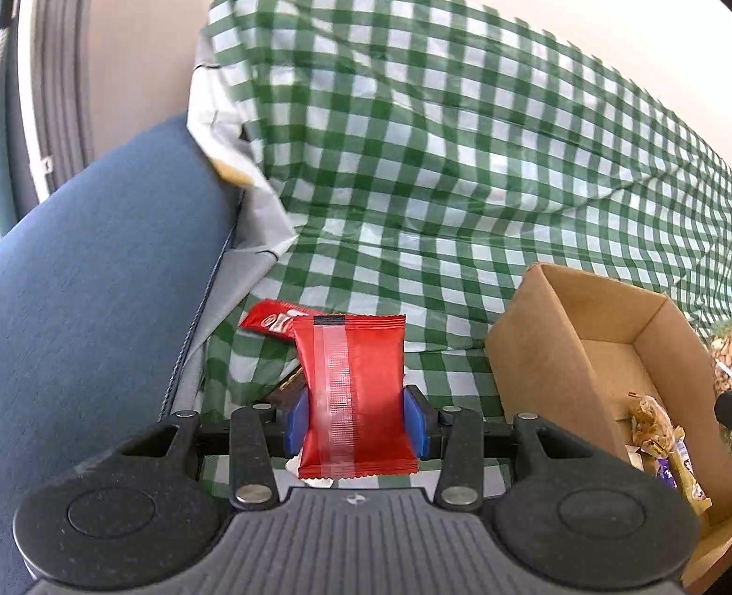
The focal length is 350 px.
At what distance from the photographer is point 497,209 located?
535 millimetres

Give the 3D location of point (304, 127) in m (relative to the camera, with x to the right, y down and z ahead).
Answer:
(-0.085, -0.241, 0.449)

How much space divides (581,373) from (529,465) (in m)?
0.22

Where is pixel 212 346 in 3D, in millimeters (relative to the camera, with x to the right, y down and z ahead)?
(-147, 47, 310)

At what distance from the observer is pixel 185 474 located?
0.06m

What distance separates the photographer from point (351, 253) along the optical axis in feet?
1.61

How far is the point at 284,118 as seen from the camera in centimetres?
42.9

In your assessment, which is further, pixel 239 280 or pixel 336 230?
pixel 336 230

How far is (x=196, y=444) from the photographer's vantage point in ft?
0.26

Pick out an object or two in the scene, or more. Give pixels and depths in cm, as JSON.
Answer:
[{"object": "checked cloth", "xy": [462, 182], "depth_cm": 50.7}, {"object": "red snack packet", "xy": [354, 394], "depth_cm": 14.8}, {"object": "cardboard box", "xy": [546, 342], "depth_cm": 29.3}]

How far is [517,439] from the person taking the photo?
0.266 feet

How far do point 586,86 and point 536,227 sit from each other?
307 millimetres

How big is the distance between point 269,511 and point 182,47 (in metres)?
0.80

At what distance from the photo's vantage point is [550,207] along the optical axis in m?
0.54

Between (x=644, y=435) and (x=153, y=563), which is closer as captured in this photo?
(x=153, y=563)

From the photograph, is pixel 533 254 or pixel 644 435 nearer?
pixel 644 435

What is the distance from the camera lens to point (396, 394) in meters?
0.15

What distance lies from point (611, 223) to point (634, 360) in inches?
12.30
